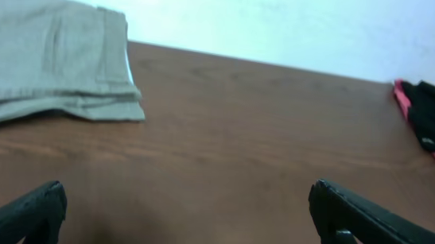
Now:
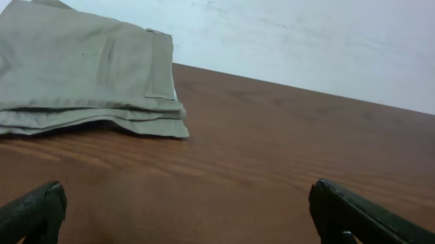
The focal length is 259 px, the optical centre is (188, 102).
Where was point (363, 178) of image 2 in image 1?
[310, 145]
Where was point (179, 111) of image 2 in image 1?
[133, 94]
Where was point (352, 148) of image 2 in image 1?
[303, 117]
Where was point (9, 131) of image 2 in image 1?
out of view
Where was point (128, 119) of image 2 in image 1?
[79, 106]
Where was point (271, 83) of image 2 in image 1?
[231, 57]
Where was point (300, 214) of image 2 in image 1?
[250, 185]
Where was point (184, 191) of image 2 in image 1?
[140, 172]
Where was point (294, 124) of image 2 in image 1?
[251, 98]
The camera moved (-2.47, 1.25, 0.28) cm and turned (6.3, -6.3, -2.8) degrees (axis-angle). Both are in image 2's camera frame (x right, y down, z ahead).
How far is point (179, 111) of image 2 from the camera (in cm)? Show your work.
In image 1: (133, 94)
Lens distortion: small
With the camera's turn undone = (133, 94) rotated by (-6.3, 6.3, 2.8) degrees = (162, 120)
Parallax in x = 162 − 179 = -17 px
Pixels from centre = 162 − 188 = -26 px
Depth = (focal length × move right − pixels from centre × move ahead) / parallax = (259 × (-2.47) − (-26) × 0.28) / (-17) = (-639.73 − (-7.28)) / (-17) = -632.45 / (-17) = 37.2 cm
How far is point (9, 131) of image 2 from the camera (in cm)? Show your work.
In image 1: out of view, so can't triangulate
Estimated depth ≈ 28.4 cm
